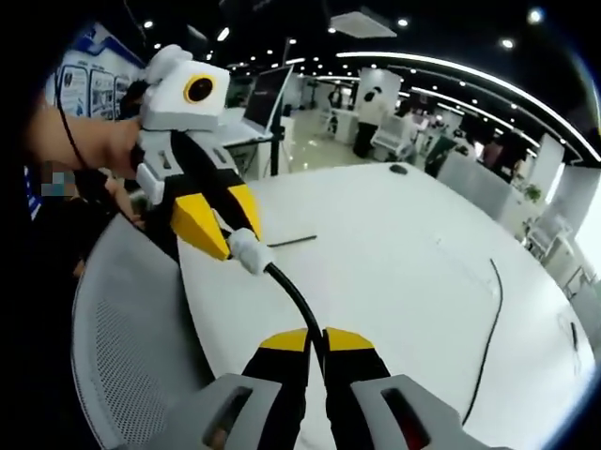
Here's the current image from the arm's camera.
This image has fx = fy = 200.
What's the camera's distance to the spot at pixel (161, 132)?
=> 108 mm
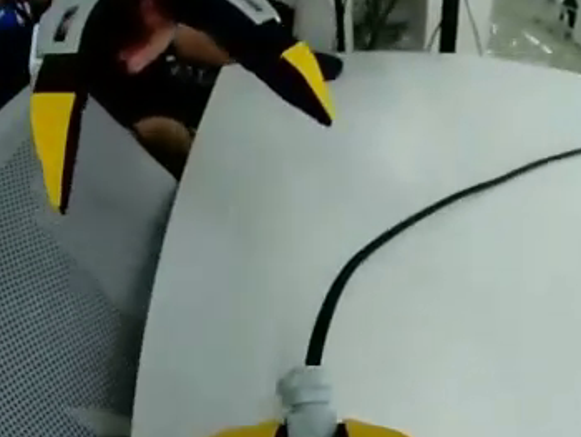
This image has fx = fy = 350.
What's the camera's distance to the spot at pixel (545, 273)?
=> 217 mm
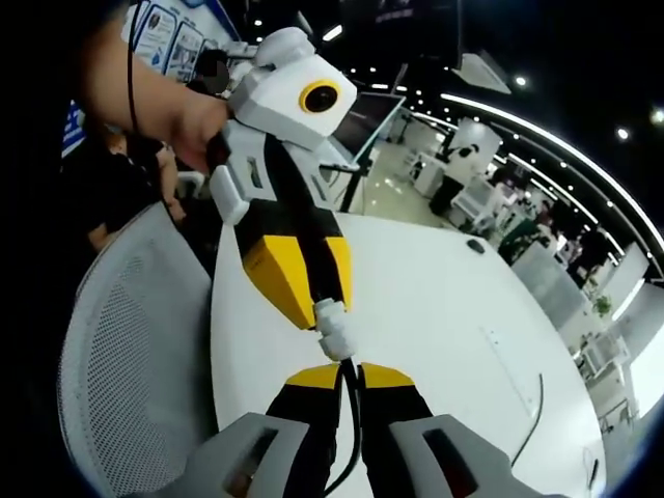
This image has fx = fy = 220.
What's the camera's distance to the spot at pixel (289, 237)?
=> 108 mm
